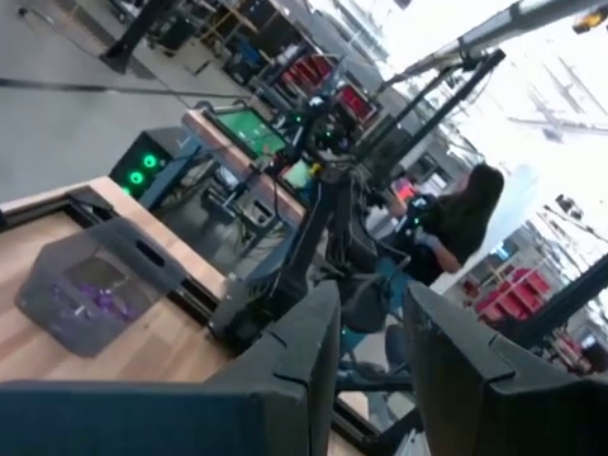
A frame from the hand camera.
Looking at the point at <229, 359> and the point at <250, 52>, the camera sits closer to the point at <229, 359>.
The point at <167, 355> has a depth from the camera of 0.6 m.
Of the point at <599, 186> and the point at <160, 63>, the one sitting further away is the point at <160, 63>.
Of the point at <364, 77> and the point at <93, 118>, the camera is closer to the point at <93, 118>.
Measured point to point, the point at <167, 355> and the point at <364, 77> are 4.7 m apart.
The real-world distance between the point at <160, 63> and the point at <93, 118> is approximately 2.2 m.
